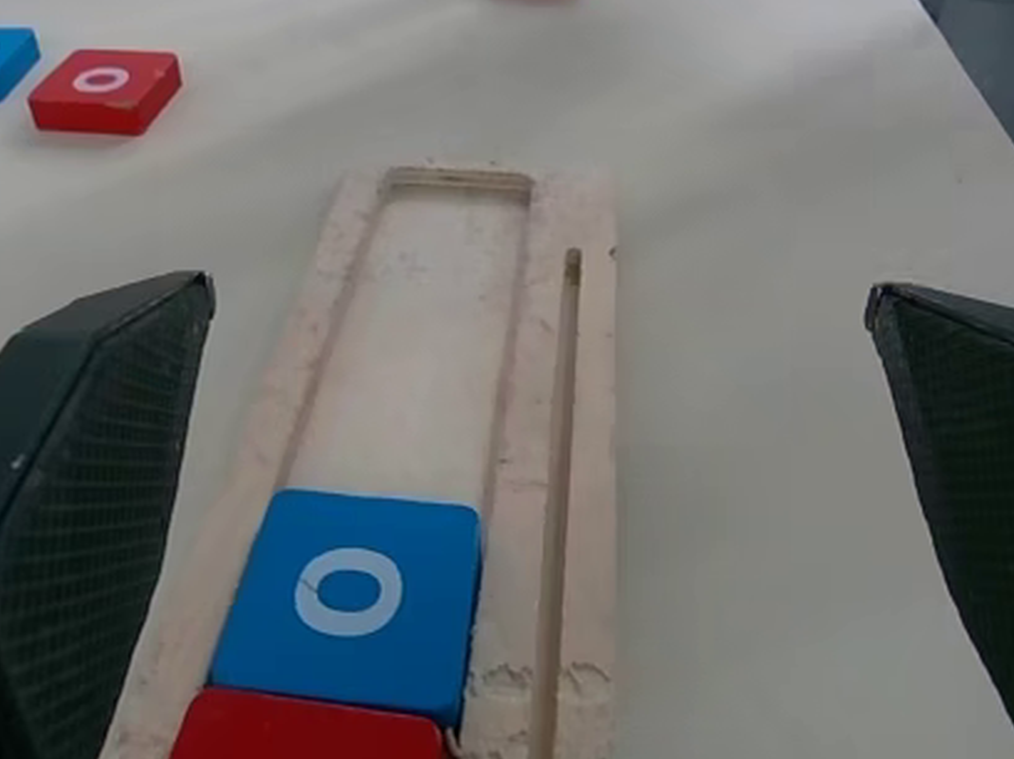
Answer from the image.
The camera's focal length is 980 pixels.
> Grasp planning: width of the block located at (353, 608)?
about 30 millimetres
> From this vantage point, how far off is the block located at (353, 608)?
about 122 millimetres
